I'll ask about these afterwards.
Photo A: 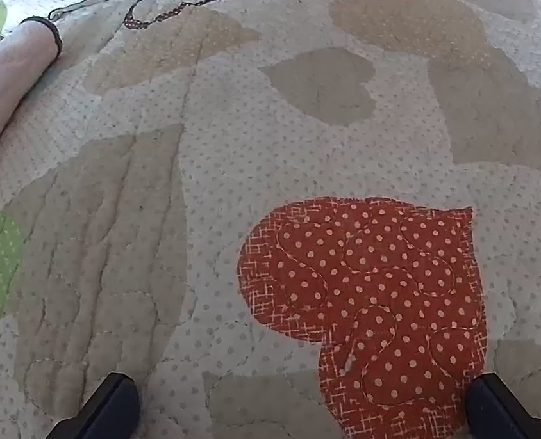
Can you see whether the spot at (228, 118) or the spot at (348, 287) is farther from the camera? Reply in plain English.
That's the spot at (228, 118).
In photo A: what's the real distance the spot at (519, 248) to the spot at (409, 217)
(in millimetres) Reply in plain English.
Roughly 44 millimeters.
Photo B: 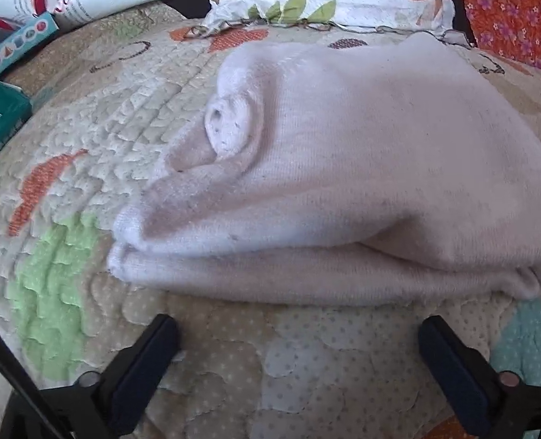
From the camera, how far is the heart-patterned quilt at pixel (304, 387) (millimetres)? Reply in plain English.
It's about 89 millimeters away.
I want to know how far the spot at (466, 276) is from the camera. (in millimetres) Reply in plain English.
Maybe 89 millimeters.
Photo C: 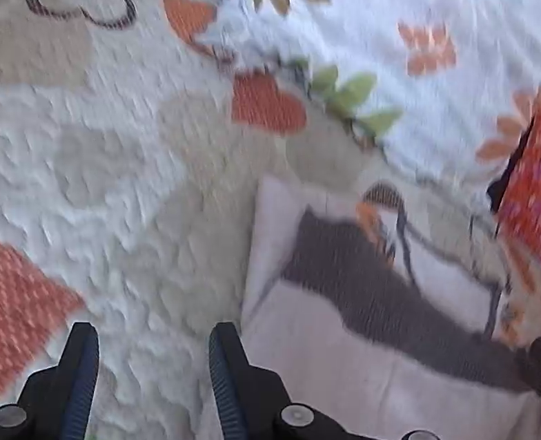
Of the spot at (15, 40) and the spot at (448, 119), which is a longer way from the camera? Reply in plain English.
It would be the spot at (448, 119).
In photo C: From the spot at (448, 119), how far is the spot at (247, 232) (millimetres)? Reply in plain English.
Roughly 285 millimeters.
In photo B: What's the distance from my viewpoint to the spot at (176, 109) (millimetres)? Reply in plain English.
231 millimeters or so.
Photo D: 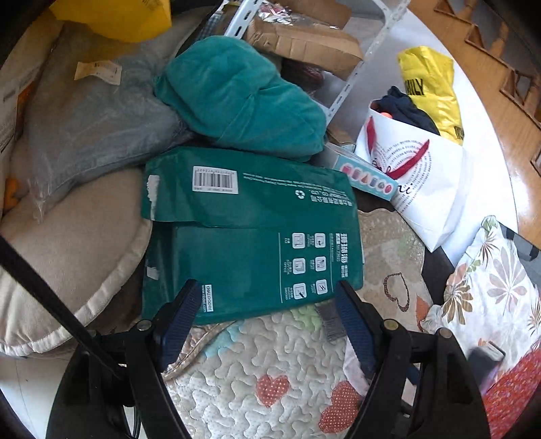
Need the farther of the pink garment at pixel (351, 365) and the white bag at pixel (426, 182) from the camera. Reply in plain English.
The white bag is further.
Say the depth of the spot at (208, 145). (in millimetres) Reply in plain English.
It's about 300 millimeters away.
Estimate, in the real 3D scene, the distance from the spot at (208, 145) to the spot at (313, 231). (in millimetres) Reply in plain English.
My estimate is 205 millimeters.
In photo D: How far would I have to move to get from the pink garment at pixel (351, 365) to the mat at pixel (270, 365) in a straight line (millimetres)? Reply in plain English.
Roughly 139 millimeters in a straight line.
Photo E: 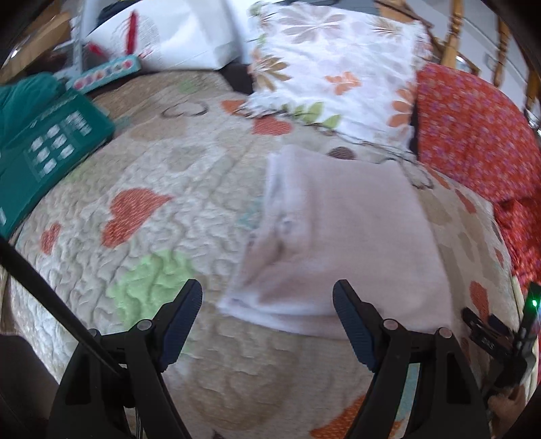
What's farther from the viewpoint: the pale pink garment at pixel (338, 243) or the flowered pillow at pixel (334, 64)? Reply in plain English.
The more distant is the flowered pillow.
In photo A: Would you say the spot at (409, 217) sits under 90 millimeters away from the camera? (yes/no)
no
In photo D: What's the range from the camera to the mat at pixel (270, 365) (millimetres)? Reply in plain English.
That's 206 millimeters.
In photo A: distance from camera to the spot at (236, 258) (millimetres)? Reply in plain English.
I'd estimate 130 millimeters.
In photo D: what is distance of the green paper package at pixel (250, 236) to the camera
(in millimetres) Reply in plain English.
Close to 235 millimeters.
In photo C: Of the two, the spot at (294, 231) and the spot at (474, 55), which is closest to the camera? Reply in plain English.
Looks like the spot at (294, 231).
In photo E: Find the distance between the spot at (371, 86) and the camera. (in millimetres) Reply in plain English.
That's 333 millimeters.
